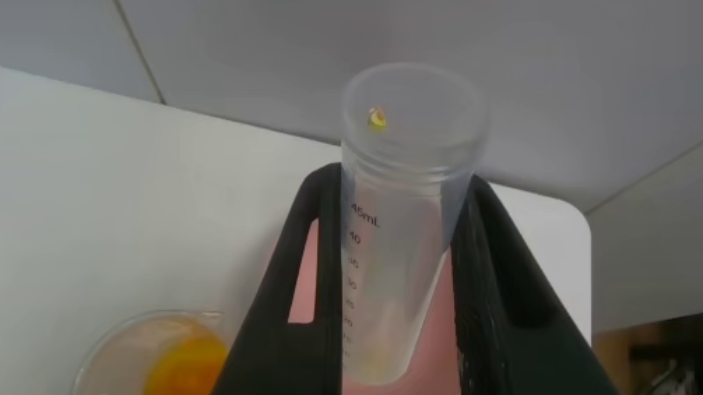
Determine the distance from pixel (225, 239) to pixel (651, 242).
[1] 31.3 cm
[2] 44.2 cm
2
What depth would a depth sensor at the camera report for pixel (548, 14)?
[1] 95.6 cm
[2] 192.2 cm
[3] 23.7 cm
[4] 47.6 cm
3
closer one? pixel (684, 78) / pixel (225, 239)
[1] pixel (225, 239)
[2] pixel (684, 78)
2
